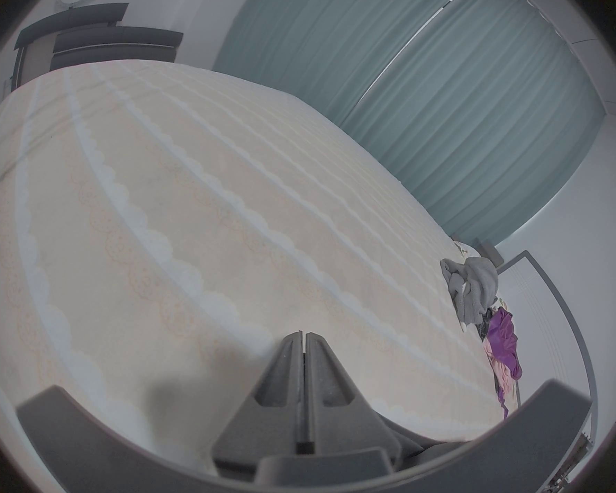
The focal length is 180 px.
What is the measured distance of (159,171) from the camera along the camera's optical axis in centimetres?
11.9

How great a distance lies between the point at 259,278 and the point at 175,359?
0.072 metres

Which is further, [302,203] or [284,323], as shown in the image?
[302,203]

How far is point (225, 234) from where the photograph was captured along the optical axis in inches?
4.97

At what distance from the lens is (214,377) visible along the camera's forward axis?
7.2cm

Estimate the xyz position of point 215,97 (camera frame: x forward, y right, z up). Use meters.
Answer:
(0.271, -0.187, 0.301)

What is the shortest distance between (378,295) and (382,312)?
0.020 metres

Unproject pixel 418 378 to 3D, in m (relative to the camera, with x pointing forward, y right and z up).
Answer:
(0.145, 0.118, -0.141)

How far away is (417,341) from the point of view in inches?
7.09

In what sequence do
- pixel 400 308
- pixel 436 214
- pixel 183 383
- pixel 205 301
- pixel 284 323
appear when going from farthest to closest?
pixel 436 214 → pixel 400 308 → pixel 284 323 → pixel 205 301 → pixel 183 383

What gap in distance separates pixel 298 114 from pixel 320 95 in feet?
3.158

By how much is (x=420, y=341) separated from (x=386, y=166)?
1424 millimetres

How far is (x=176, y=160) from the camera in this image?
13.6 centimetres

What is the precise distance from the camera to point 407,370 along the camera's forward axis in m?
0.145

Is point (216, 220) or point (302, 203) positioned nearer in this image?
point (216, 220)

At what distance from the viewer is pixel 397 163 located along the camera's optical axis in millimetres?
1245

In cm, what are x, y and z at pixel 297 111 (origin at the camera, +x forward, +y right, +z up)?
(59.6, -3.8, 52.6)

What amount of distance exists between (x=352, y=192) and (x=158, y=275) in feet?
1.048

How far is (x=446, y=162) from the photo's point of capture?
1.071 metres

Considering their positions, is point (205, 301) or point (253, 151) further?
point (253, 151)

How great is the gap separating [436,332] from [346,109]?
152.7cm

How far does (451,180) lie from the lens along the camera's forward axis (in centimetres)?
112.4

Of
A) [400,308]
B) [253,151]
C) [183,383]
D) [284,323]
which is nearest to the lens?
[183,383]
